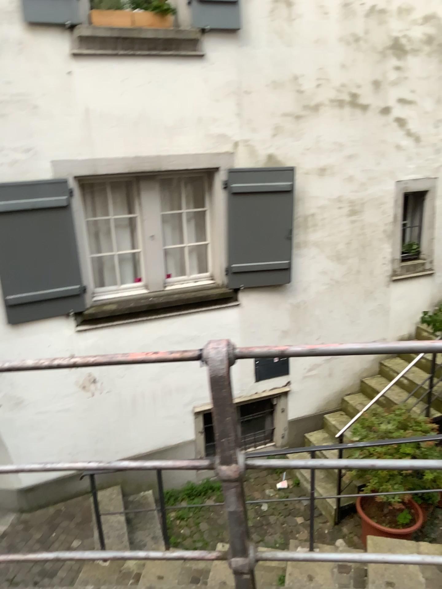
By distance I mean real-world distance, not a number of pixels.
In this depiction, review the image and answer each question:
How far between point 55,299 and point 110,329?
603 mm

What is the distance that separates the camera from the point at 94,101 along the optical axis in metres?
4.11

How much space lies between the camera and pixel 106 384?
466 cm

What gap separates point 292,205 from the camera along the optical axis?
5.00 meters

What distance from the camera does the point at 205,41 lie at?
432cm

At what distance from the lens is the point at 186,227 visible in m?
4.90

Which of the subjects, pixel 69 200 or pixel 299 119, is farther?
pixel 299 119

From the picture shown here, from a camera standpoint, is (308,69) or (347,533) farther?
(308,69)

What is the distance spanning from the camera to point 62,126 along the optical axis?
406 cm

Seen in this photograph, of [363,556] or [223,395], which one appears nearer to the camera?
[223,395]

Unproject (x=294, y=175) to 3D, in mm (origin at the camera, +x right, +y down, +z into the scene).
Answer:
(741, -1202, 4977)

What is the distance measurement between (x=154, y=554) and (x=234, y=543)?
29 cm

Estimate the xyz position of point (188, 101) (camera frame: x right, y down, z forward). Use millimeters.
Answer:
(-299, -1730, 4410)

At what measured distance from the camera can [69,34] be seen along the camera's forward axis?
391cm

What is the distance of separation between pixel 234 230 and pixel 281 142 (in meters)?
0.98

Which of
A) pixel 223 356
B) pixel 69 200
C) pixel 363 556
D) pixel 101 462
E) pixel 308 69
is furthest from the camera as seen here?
pixel 308 69

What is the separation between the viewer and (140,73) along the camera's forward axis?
4.20 m

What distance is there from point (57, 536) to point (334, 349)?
4.25m

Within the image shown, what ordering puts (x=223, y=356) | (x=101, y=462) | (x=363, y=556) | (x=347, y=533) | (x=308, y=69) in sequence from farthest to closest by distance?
1. (x=308, y=69)
2. (x=347, y=533)
3. (x=363, y=556)
4. (x=101, y=462)
5. (x=223, y=356)

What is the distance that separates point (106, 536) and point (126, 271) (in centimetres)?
242

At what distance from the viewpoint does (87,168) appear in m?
4.24

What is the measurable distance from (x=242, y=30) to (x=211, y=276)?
2302mm

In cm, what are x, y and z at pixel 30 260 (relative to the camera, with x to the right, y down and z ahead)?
(-164, -28, 416)
